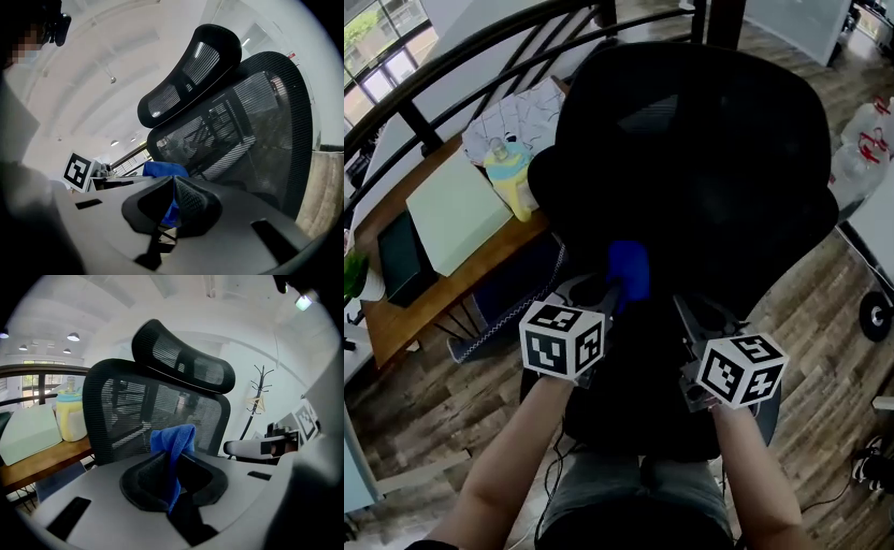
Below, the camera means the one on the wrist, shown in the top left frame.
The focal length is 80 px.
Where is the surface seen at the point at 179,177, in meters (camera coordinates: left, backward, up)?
(-0.007, -0.096, -0.051)

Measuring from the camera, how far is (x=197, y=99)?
7.61 inches

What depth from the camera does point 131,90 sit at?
3.17m

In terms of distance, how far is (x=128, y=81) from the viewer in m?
2.69

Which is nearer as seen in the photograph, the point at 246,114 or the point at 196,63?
the point at 246,114

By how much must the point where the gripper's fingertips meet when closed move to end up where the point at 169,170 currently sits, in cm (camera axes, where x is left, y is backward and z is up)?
(0.2, -5.9, -1.8)

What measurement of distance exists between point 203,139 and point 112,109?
4.68 metres

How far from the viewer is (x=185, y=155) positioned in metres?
0.26

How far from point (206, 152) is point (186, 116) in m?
0.12

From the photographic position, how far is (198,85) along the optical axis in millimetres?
176

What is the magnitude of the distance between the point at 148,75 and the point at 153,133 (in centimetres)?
394.3

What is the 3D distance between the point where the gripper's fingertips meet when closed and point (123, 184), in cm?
9.9

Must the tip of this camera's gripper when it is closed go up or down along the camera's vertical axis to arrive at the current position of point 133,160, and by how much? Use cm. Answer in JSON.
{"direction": "down", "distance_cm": 169.6}

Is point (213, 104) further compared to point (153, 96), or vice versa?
point (153, 96)

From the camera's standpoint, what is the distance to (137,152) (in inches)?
41.12

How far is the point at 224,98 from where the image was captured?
6.18 inches

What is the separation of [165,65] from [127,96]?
7.358 ft

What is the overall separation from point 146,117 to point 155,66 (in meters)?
3.91

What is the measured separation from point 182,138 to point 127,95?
14.001 ft

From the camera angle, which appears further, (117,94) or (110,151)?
(110,151)

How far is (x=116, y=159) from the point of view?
592.4 cm

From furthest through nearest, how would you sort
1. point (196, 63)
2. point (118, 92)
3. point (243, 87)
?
point (118, 92), point (196, 63), point (243, 87)

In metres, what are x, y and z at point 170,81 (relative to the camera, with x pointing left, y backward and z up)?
(0.011, -0.237, 0.184)

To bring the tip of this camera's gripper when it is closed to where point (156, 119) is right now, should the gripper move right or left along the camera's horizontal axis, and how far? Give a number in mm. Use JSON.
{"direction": "left", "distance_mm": 55}

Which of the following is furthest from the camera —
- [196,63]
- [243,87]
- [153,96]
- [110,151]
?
[110,151]

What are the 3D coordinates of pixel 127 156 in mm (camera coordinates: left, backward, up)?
(652, -1029, -269)

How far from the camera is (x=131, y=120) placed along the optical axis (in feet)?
16.97
